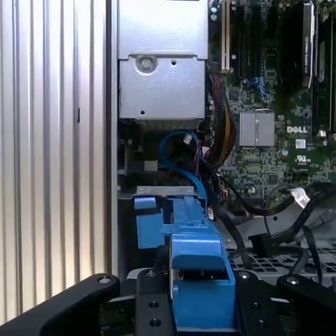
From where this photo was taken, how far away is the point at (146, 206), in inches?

Around 8.3 inches

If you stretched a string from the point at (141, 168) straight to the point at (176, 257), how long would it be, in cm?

Around 13.5 centimeters

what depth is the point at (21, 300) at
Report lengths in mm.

Around 370 millimeters

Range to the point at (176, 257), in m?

Around 0.106 meters

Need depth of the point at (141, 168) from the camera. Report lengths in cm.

Around 23.4 centimeters

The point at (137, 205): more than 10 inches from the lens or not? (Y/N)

N

